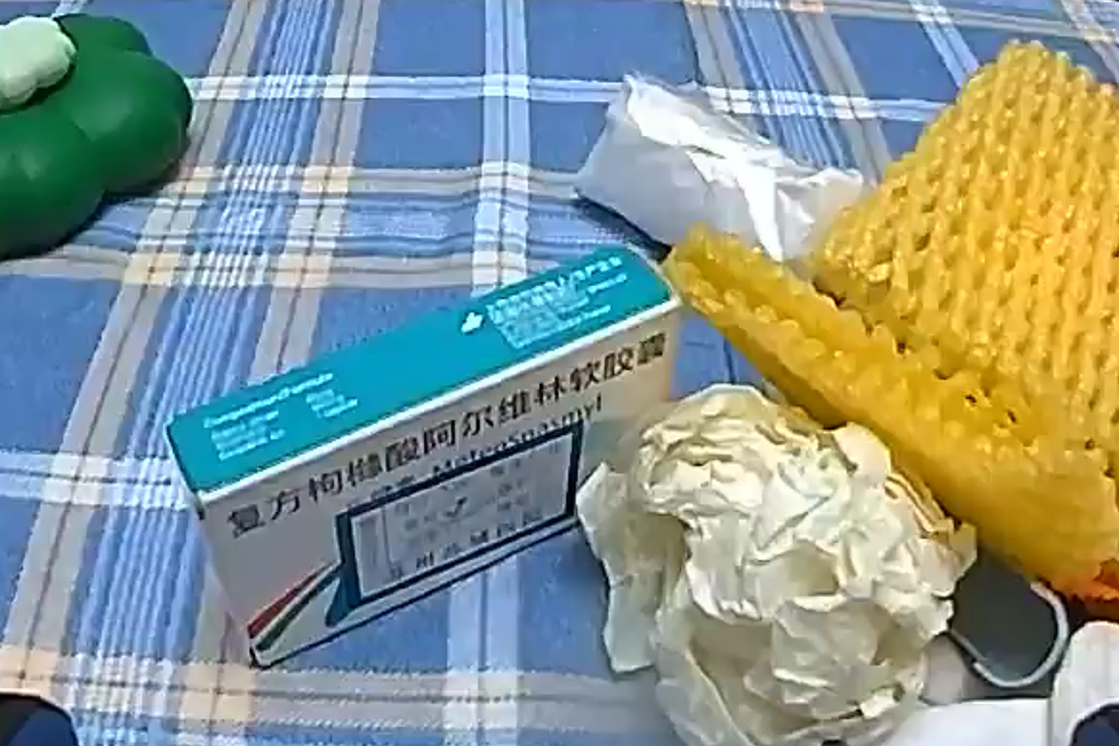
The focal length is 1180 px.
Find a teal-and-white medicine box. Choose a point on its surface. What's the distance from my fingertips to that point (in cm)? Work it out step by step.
Where the fingertips would meet: pixel (576, 676), depth ≈ 13.1 cm
Teal-and-white medicine box: pixel (409, 443), depth ≈ 18.8 cm
Ahead = object depth - fingertip depth = 18.8 - 13.1 = 5.7 cm
Right of the fingertips ≈ -2.7 cm
Down from the fingertips ≈ -2.3 cm
Total distance = √(ahead² + right² + down²) = √(5.7² + (-2.7)² + (-2.3)²) = 6.7 cm
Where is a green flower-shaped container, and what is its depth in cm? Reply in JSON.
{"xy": [20, 137], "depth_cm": 27.0}
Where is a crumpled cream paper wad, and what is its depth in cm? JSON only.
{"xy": [778, 564], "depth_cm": 16.9}
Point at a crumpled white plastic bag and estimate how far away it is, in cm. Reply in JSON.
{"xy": [693, 167], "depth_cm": 27.3}
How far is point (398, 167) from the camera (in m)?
0.31
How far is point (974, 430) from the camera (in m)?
0.18
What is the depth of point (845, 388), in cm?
18.5
